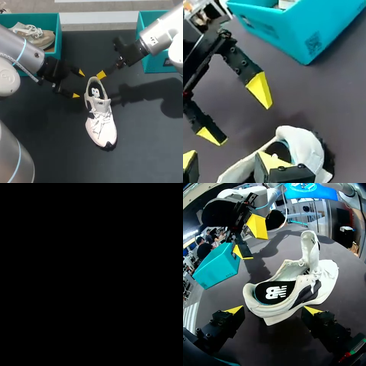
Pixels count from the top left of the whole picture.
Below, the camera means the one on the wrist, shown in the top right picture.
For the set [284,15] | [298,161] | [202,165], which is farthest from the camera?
[202,165]

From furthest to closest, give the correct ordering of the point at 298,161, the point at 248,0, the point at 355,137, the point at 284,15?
the point at 248,0
the point at 284,15
the point at 355,137
the point at 298,161

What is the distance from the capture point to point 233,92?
42.2 centimetres

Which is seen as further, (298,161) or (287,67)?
(287,67)

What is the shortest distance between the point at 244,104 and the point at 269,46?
19.3cm

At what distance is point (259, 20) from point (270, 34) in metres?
0.05

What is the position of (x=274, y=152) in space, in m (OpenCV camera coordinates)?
(0.004, 0.109, 0.277)

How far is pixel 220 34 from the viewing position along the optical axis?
0.17 m

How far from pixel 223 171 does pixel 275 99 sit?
0.624 feet

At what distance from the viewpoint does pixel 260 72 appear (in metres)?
0.17

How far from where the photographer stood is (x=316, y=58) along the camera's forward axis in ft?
1.19

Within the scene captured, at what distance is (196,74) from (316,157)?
185mm

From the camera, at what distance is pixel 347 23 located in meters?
0.36

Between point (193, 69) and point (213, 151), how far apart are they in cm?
22.4

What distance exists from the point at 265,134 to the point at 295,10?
9.46 inches

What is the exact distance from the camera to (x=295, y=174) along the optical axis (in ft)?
0.27

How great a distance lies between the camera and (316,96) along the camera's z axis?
0.31 m

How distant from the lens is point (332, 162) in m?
0.23

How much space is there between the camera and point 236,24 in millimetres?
692

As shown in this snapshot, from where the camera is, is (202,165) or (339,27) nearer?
(202,165)

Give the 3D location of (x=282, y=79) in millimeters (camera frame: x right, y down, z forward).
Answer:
(18, -26, 375)

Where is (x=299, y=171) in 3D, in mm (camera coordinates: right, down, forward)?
(17, 45, 84)

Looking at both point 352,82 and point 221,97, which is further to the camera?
point 221,97
